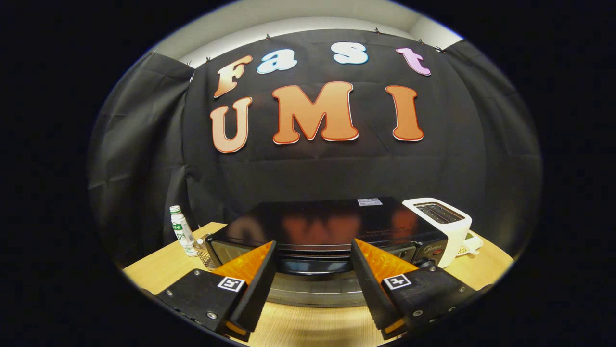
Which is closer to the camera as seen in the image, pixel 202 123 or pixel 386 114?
pixel 386 114

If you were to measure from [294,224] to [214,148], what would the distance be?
0.72 metres

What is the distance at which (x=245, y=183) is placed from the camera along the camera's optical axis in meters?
0.66

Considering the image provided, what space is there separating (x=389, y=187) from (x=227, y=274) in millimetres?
612

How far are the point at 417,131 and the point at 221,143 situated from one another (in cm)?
89.3

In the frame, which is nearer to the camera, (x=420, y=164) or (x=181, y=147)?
(x=420, y=164)

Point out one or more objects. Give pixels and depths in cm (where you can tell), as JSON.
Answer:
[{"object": "small wire basket", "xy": [208, 258]}, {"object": "control knobs", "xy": [428, 262]}, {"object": "wooden table", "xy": [308, 325]}, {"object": "silvery strip", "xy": [313, 295]}, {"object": "white slot toaster", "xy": [442, 222], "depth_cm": 20.5}, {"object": "black toaster oven", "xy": [332, 222], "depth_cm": 21.5}]

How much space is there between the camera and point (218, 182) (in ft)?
2.31

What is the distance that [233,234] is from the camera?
0.18 metres

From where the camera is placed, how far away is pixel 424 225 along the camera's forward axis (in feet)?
0.54

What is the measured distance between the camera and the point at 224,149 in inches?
26.12

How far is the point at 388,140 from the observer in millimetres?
546

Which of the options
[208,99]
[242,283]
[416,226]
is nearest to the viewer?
[242,283]

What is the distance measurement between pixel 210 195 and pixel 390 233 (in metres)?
0.85

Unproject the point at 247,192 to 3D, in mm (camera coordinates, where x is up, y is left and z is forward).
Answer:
(-65, 298, 669)

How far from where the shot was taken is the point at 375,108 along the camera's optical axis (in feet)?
1.75

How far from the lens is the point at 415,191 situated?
0.56 metres

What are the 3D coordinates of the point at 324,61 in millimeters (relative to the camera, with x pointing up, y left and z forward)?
(626, -52, 528)
